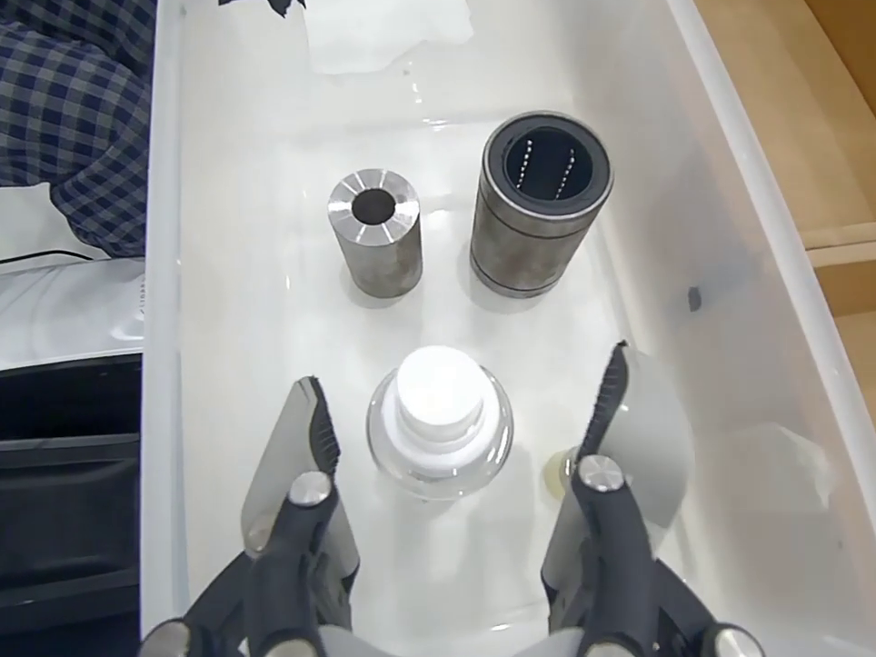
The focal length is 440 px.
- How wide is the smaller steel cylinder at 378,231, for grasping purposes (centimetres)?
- About 3.5 centimetres across.
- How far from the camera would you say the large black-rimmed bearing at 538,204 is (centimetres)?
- Depth: 16.0 centimetres.
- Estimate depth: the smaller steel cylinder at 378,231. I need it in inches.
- Close to 6.9 inches.
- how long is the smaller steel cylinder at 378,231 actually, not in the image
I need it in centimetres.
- I'd guess 5.9 centimetres.
